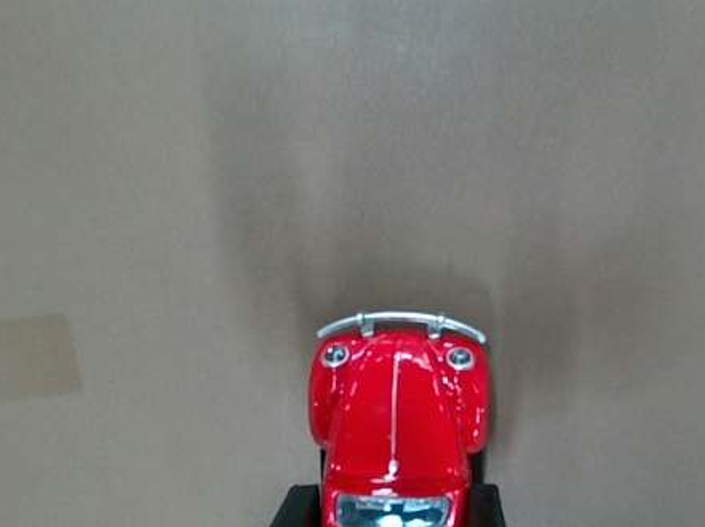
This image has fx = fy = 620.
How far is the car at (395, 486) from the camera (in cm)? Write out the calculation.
True size ≈ 3.2 cm
Opposite edges: (322, 486), (469, 486)
Apparent size = 469 - 322 = 147 px
Distance from the camera = focal length · true size / apparent size = 620 · 3.2 / 147 = 13.5 cm
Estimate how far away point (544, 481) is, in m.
0.169
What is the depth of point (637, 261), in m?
0.158
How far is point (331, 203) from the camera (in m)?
0.159
